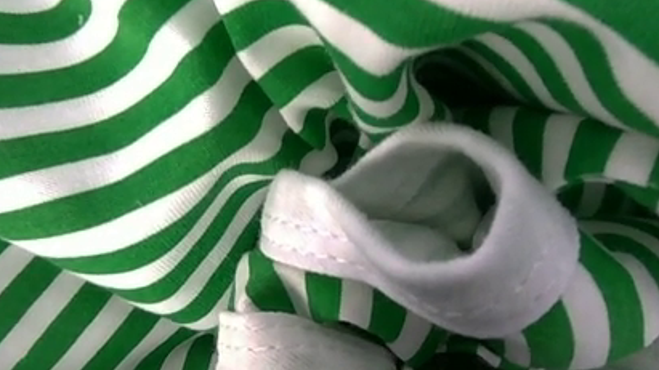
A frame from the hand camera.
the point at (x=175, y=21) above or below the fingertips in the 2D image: above
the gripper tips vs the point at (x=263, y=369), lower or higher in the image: higher
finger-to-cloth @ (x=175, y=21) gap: 3.1in
